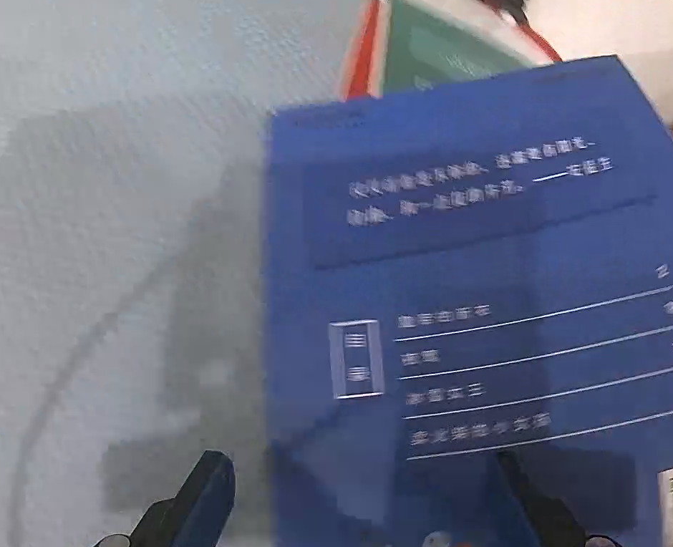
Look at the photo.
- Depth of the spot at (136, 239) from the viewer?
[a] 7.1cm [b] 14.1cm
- [b] 14.1cm
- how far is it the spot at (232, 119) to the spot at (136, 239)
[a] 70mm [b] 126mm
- [a] 70mm
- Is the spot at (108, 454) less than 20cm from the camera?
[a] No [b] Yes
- [b] Yes
